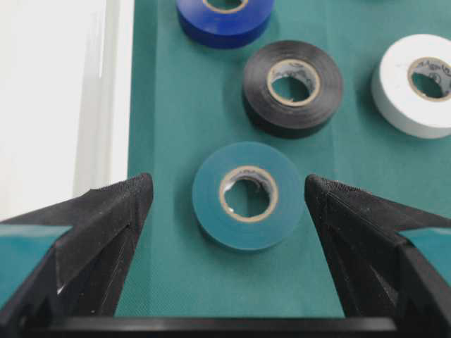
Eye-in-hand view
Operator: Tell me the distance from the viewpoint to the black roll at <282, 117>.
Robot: ~30.3 centimetres
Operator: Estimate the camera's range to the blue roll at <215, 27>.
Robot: ~32.5 centimetres
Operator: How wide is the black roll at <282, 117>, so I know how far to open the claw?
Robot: ~6.9 centimetres
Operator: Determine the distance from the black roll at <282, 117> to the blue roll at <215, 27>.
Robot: ~8.5 centimetres
